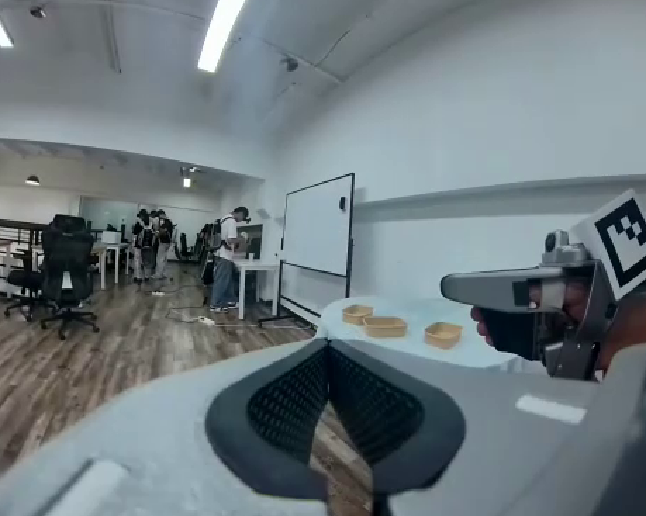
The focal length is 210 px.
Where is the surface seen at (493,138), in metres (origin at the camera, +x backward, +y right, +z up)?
(-0.957, 1.042, 0.709)

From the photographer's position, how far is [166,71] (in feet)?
6.392

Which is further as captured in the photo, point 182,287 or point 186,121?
point 182,287

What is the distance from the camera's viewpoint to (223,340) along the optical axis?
7.061ft

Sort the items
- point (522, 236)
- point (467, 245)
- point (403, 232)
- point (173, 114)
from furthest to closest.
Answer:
point (173, 114), point (403, 232), point (467, 245), point (522, 236)

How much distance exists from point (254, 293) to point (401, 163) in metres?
3.361

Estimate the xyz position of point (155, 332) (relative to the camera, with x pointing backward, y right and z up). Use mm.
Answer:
(-2004, -1866, -872)

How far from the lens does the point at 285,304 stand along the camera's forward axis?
10.971 feet

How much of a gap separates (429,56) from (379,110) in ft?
2.161

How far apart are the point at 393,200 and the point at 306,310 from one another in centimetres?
173.9

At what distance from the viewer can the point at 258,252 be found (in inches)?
153.83

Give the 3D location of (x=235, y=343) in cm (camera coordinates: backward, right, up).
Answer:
(-213.5, -92.6, -92.7)

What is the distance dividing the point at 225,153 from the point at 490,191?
3441 mm

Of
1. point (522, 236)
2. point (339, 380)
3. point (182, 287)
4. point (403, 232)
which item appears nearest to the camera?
point (339, 380)

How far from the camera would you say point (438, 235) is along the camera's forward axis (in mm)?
1437

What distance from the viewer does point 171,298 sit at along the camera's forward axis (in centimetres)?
321.9

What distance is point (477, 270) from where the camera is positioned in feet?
3.975

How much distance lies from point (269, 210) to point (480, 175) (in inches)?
119.17

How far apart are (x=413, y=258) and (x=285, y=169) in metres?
2.465

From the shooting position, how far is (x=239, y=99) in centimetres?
271.9

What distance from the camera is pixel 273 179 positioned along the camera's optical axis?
342.5cm

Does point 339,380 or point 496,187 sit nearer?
point 339,380

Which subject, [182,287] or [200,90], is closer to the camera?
[200,90]
